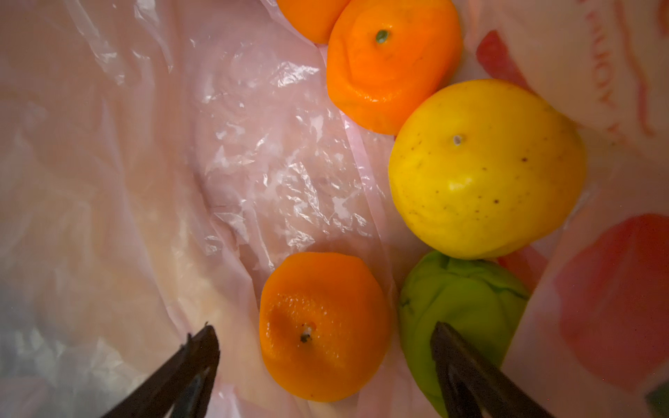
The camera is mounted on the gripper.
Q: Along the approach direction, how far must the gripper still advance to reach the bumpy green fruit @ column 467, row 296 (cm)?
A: Approx. 1.3 cm
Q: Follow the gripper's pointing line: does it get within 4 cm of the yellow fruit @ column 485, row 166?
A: No
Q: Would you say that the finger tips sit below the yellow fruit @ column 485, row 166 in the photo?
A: Yes
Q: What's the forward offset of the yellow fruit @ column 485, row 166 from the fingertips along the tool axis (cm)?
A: Approx. 2.3 cm
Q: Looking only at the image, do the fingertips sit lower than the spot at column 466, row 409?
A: No
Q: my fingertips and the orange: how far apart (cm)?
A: Approx. 2.4 cm
